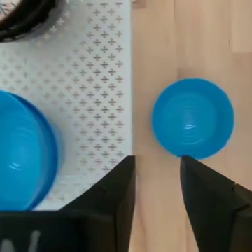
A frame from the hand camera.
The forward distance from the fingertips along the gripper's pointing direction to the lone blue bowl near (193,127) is 25.4 centimetres.
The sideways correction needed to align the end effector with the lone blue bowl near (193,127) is 7.8 centimetres right.
